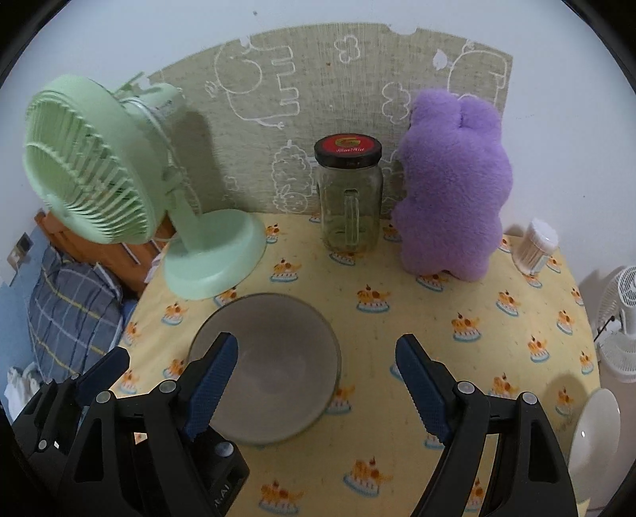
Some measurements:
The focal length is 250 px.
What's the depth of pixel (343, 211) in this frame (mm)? 251mm
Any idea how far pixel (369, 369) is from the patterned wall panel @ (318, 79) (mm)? 323mm
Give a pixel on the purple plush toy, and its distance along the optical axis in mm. (452, 190), 205mm
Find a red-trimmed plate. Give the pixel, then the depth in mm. Not in this picture
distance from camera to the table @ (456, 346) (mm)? 223mm
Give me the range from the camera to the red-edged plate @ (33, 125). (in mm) No red-edged plate in view
